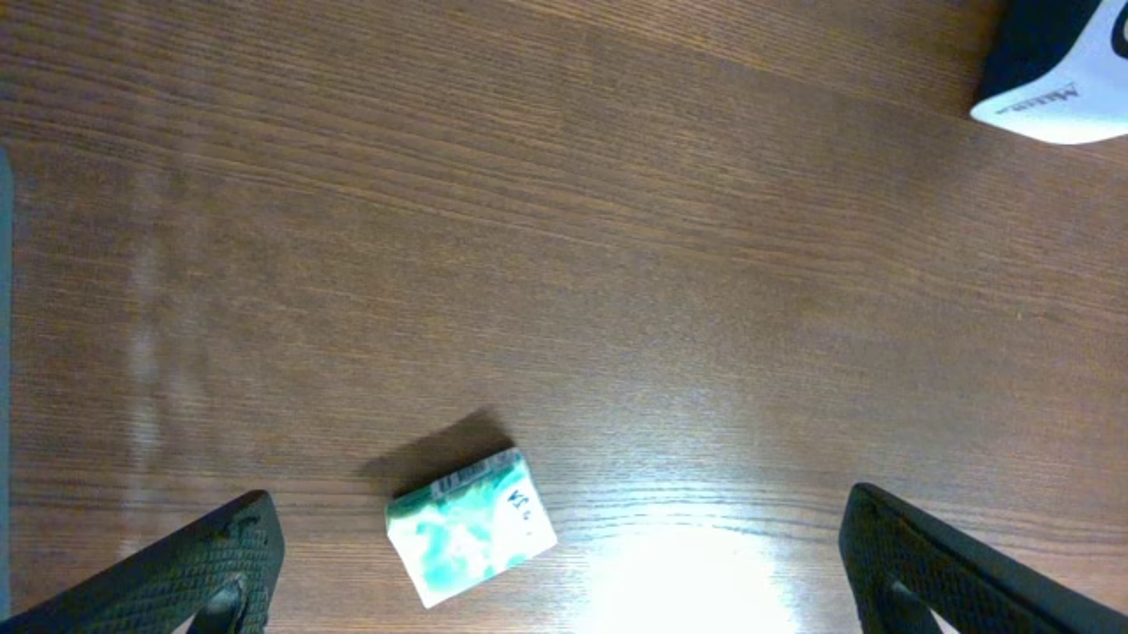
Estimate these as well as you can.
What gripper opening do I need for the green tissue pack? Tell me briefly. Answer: Roughly 7.2 cm.
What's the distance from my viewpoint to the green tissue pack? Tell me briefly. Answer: The green tissue pack sits about 28.2 cm away.
